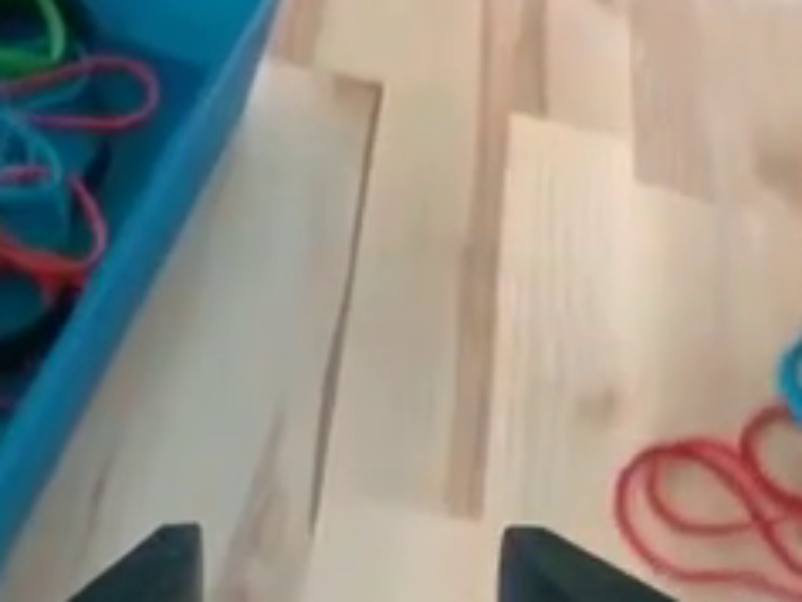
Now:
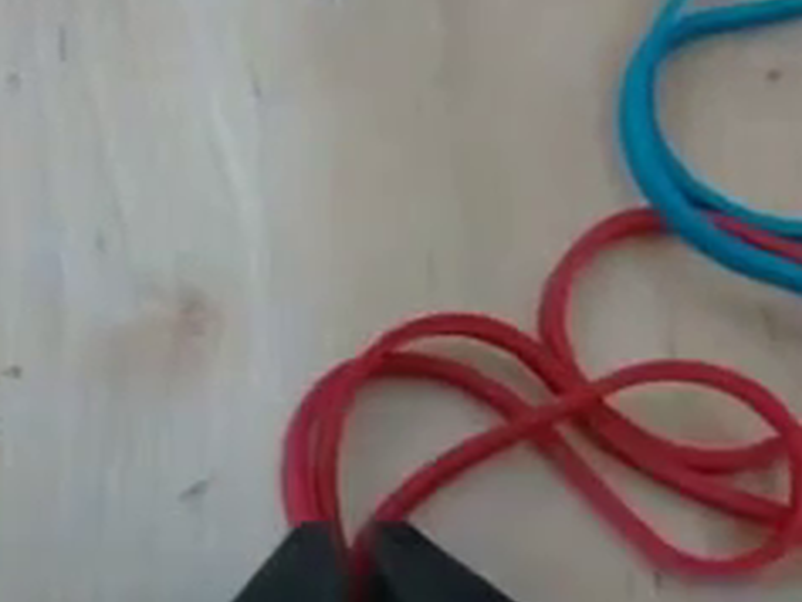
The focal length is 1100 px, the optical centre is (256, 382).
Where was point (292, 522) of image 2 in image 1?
[617, 537]
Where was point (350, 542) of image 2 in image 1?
on the gripper
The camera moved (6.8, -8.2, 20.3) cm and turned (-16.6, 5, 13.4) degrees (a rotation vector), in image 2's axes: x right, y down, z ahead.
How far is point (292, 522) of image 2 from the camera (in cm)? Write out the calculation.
Match in image 1: (617, 537)
Lens distortion: small
Corrected for the turn = (617, 537) rotated by (16.6, -5, -13.4) degrees = (506, 143)
Shift in y = 143 - 522 = -379 px
Pixels from centre = 143 - 382 = -239 px
Depth = (focal length * move down - pixels from centre * move ahead) / shift = (1100 * (-8.2) - (-239) * 20.3) / (-379) = (-9020 - (-4851.7)) / (-379) = -4168.3 / (-379) = 11.0 cm
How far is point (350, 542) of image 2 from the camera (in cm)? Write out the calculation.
Match in image 1: it moves with the camera, so can't triangulate
Estimated depth ≈ 11.0 cm
